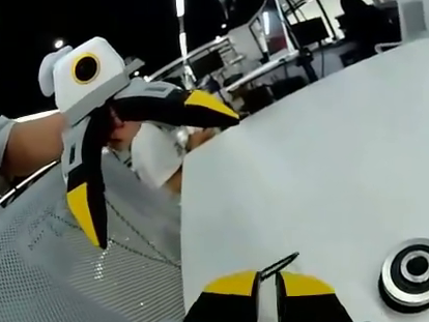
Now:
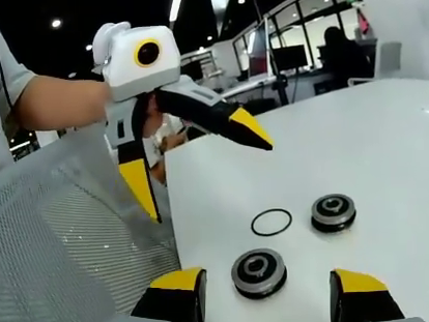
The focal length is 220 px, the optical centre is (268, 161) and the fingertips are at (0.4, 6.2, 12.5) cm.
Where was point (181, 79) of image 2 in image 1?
[133, 81]
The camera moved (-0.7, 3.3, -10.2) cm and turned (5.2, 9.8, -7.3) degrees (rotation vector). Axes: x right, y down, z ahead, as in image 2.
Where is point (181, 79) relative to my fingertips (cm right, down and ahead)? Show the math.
Match in image 1: (133, 81)
Lens distortion: large, but it mostly cancels out here
Corrected for the turn = (133, 81) rotated by (-5.2, -9.8, 7.3) degrees = (93, 74)
Parallax in x = 93 - 181 = -88 px
Pixels from centre = 93 - 268 = -175 px
Depth = (focal length * move right - pixels from centre * move ahead) / parallax = (220 * (-0.7) - (-175) * (-10.2)) / (-88) = (-154 - 1785) / (-88) = -1939 / (-88) = 22.0 cm
Right of the camera: about -9.7 cm
Down from the camera: about -9.2 cm
From the fingertips = (right, down, depth) - fingertips = (-9.7, -9.2, 22.0) - (0.4, 6.2, 12.5) = (-10.1, -15.4, 9.5) cm
Would the fingertips close on that exact spot? no
